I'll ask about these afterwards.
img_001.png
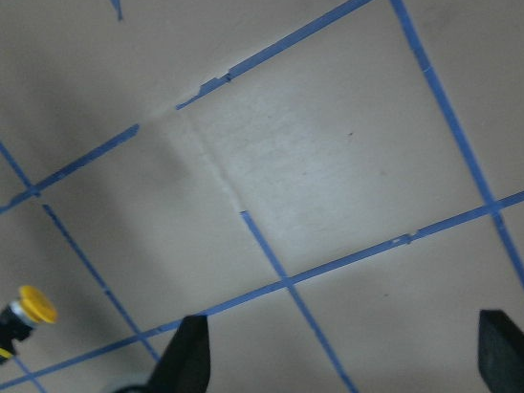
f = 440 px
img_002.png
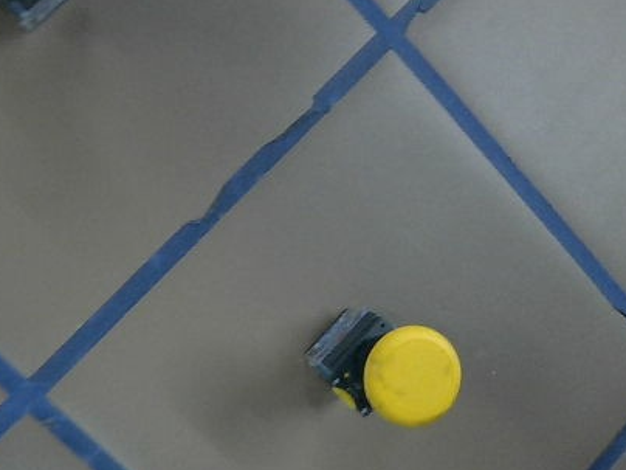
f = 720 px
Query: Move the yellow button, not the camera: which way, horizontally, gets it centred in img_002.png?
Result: left
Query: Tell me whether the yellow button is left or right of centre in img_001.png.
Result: left
